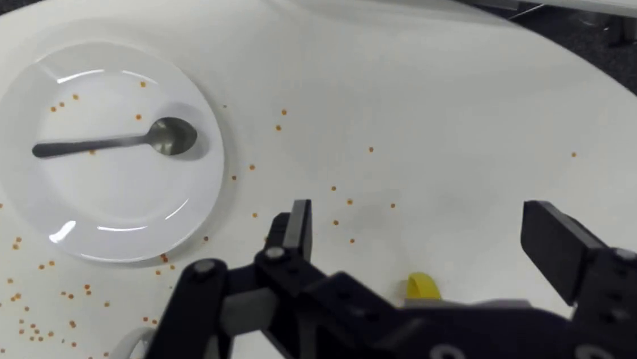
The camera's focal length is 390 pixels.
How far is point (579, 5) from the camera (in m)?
0.335
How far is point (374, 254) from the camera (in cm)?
37.0
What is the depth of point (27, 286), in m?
0.357
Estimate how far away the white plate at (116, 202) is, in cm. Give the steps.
Physical span ≈ 18.8 cm
Opposite edges: (89, 258), (127, 47)
Span in the image = √((127 − 89)² + (258 − 47)²) = 214 px
Distance from the camera = focal length × physical span / span in the image = 390 × 18.8 / 214 = 34.3 cm
